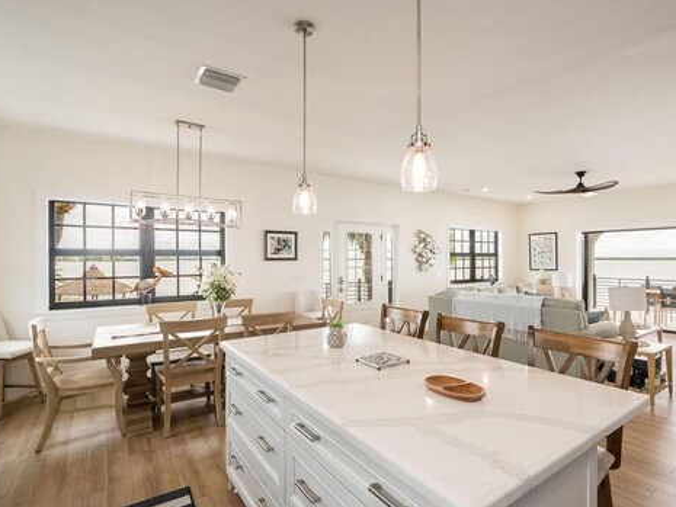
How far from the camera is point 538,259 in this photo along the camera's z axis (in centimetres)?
818

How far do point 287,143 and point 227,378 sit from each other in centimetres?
287

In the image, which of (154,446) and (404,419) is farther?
(154,446)

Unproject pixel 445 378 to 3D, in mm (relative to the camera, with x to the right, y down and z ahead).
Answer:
(457, 522, 1535)

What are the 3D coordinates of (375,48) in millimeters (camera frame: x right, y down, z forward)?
(256, -1296, 2398)

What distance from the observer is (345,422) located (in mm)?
1179

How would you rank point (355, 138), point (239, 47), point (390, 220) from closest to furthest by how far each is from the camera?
point (239, 47) → point (355, 138) → point (390, 220)

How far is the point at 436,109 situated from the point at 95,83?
2.71 metres

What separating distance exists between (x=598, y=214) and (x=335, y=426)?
7.98 meters

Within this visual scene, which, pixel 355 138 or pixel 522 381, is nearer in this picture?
pixel 522 381

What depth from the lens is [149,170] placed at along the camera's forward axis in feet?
15.7

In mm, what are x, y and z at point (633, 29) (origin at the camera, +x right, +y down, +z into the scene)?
(1706, -1290, 2024)

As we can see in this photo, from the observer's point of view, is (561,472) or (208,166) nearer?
(561,472)

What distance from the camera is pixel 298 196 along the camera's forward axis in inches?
100

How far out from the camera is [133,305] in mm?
4726

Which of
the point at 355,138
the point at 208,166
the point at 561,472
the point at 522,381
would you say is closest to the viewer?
the point at 561,472

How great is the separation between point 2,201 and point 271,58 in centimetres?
338

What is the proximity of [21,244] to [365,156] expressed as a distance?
381cm

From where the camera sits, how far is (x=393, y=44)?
234 centimetres

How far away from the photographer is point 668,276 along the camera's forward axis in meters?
7.48

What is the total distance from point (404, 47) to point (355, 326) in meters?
1.92

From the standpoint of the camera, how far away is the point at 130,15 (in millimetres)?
2211

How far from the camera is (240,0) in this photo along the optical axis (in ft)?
6.66
